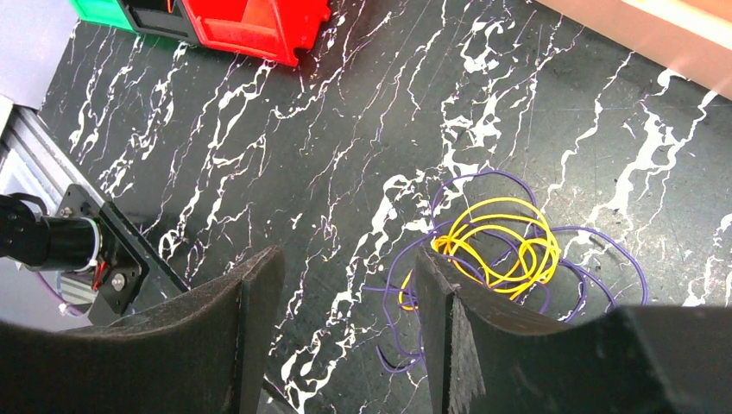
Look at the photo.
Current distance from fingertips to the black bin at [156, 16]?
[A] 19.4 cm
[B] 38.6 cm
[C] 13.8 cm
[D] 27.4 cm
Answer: [B] 38.6 cm
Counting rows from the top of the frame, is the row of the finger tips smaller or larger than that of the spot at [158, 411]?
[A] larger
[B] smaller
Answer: [B] smaller
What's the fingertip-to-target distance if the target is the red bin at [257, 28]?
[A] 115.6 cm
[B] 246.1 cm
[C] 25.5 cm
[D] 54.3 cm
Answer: [C] 25.5 cm
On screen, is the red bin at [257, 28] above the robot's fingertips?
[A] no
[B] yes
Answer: [B] yes
